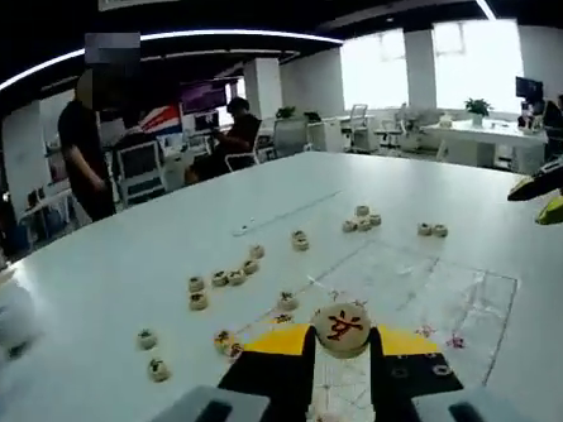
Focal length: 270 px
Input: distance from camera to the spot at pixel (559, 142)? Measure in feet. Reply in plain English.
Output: That's 5.5 ft.
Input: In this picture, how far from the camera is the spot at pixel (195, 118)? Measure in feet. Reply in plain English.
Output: Estimated at 10.3 ft.
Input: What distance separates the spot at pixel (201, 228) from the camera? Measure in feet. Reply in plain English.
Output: Somewhere near 2.0 ft.
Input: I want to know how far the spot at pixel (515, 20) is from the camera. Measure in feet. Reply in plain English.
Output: About 6.7 ft from the camera.
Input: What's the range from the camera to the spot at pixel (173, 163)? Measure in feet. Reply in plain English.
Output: About 9.1 ft.
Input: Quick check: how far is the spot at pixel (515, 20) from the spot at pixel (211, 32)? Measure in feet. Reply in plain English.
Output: 15.8 ft or so.
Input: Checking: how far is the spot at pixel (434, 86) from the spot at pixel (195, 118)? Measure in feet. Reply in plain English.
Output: roughly 13.0 ft
